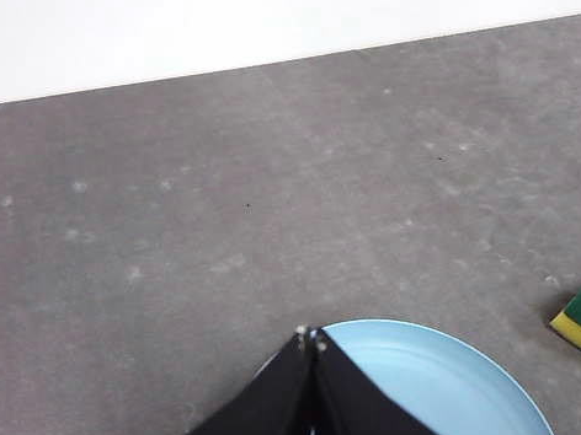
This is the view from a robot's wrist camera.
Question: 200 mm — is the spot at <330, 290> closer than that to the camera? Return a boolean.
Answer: False

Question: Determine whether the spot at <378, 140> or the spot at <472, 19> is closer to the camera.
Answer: The spot at <378, 140>

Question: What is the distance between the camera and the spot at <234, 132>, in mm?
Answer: 662 mm

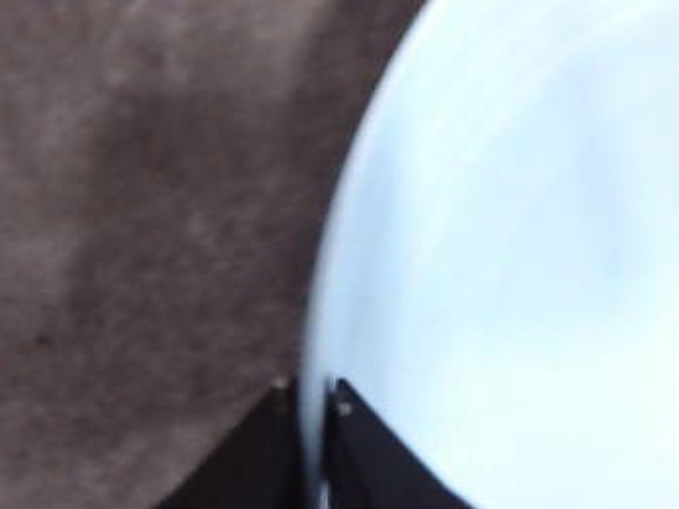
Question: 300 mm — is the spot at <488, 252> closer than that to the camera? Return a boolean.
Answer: True

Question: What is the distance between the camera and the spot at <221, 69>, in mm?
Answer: 138 mm

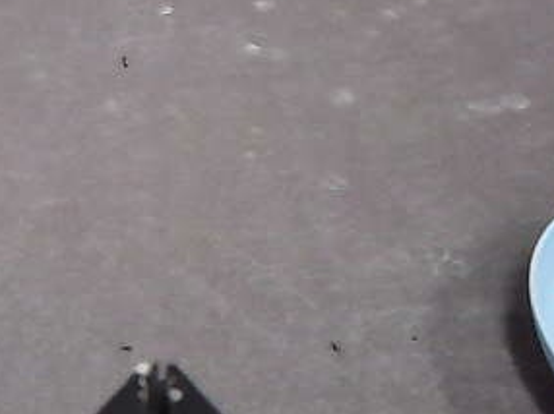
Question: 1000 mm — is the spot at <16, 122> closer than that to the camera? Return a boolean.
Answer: True

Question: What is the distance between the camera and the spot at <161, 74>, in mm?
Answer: 499 mm

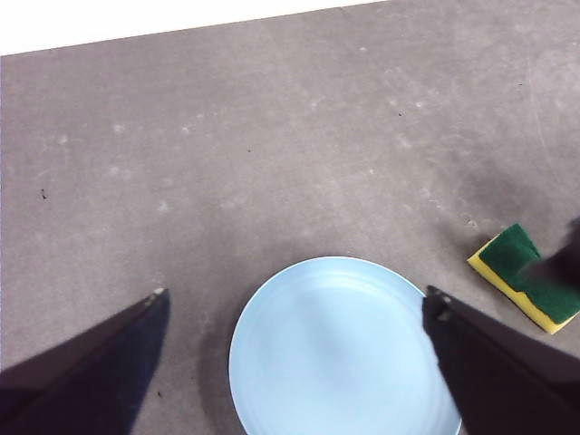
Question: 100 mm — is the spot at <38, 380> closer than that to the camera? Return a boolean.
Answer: True

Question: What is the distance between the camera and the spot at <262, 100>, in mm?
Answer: 594 mm

